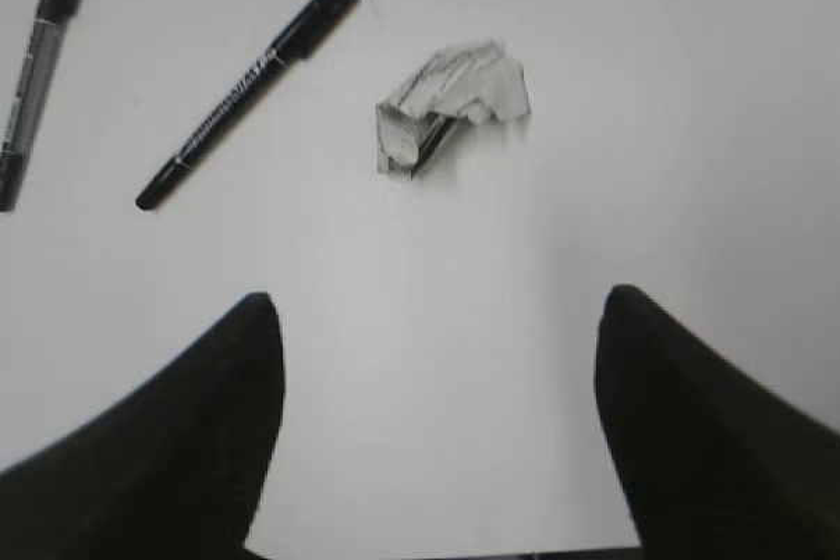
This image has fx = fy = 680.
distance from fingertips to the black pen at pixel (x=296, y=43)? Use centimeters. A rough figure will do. 21 cm
